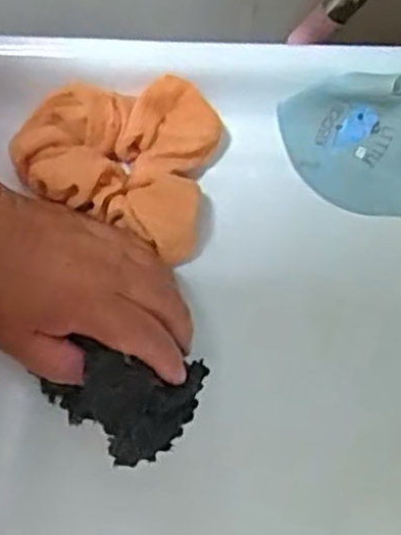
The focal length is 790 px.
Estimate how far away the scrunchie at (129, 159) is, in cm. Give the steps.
Edge pixels: (9, 142), (198, 242)
Real size ≈ 12.8 cm
Size in the image = sqrt((198 - 9)^2 + (242 - 142)^2) = 214 px
Depth = focal length * real size / size in the image = 790 * 12.8 / 214 = 47.3 cm
